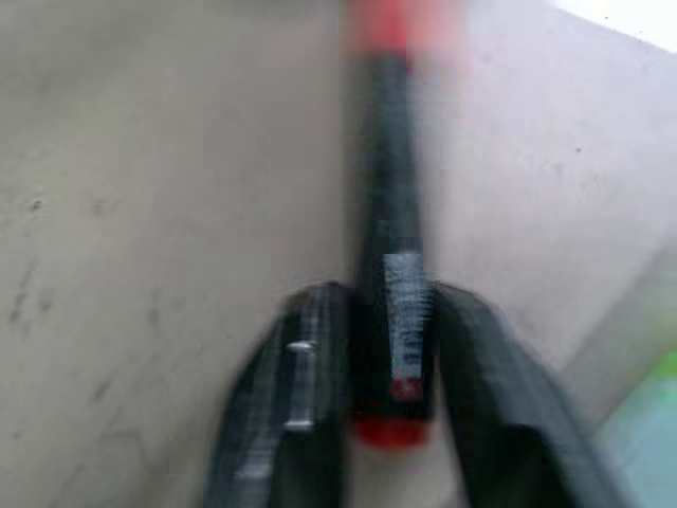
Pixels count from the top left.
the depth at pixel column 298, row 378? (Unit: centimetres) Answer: Approx. 6.4cm.
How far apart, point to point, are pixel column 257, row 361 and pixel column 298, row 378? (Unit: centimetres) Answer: Approx. 0.8cm.
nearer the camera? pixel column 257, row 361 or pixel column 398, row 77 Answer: Pixel column 257, row 361.
